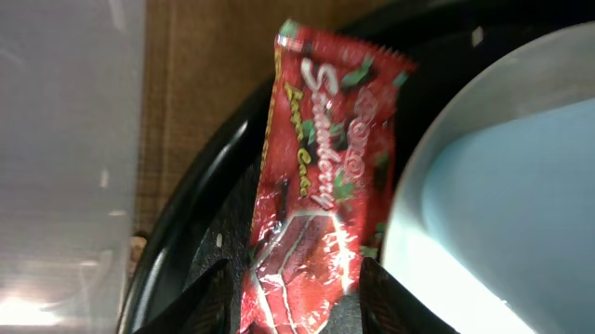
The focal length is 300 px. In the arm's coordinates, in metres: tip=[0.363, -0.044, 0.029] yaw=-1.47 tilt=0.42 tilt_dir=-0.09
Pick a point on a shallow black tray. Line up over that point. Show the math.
Shallow black tray: at (424, 27)
Spot straight below the gripper: (292, 261)
Gap right in the image ~ 0.053 m
Gap up in the image ~ 0.089 m
Image right, in the arm's axes = (cos(yaw), sin(yaw)) = (cos(-1.47), sin(-1.47)) = (0.101, -0.995)
Image up, in the arm's axes = (-sin(yaw), cos(yaw)) = (0.995, 0.101)
Move = gap right * image right + gap up * image up = 0.053 * (0.101, -0.995) + 0.089 * (0.995, 0.101) = (0.094, -0.044) m
New position = tip + move = (0.363, -0.044) + (0.094, -0.044) = (0.457, -0.088) m
Length of the move = sqrt(0.094**2 + (-0.044)**2) = 0.104 m
Lined up to begin with (within 0.02 m)? 0.104 >= 0.02, so no
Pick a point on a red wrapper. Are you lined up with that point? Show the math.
Red wrapper: at (325, 185)
Spot straight below the gripper: (292, 261)
Gap right in the image ~ 0.012 m
Gap up in the image ~ 0.027 m
Image right, in the arm's axes = (cos(yaw), sin(yaw)) = (cos(-1.47), sin(-1.47)) = (0.101, -0.995)
Image up, in the arm's axes = (-sin(yaw), cos(yaw)) = (0.995, 0.101)
Move = gap right * image right + gap up * image up = 0.012 * (0.101, -0.995) + 0.027 * (0.995, 0.101) = (0.028, -0.009) m
New position = tip + move = (0.363, -0.044) + (0.028, -0.009) = (0.391, -0.053) m
Length of the move = sqrt(0.028**2 + (-0.009)**2) = 0.029 m
Lined up (within 0.02 m)? 0.029 >= 0.02, so no
